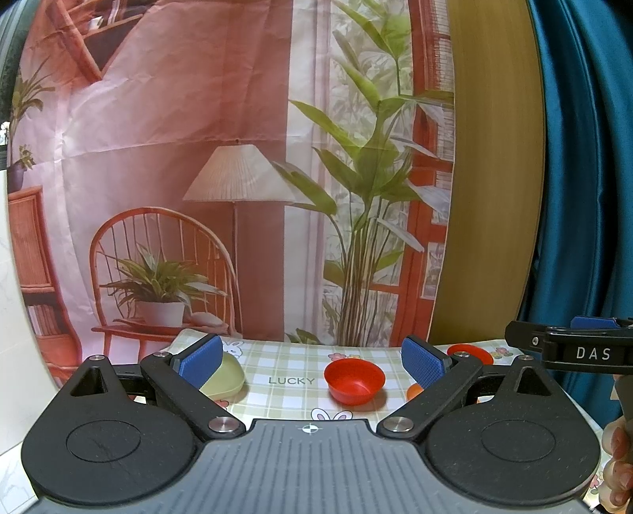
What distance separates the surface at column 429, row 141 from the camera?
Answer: Close to 60.6 centimeters.
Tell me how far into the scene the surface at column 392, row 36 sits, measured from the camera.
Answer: Roughly 51.7 centimeters from the viewpoint.
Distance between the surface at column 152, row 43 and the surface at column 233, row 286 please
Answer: Roughly 64.6 centimeters in a straight line.
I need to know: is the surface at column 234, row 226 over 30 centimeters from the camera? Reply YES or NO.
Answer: YES.
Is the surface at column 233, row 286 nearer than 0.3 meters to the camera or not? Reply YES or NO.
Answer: NO.
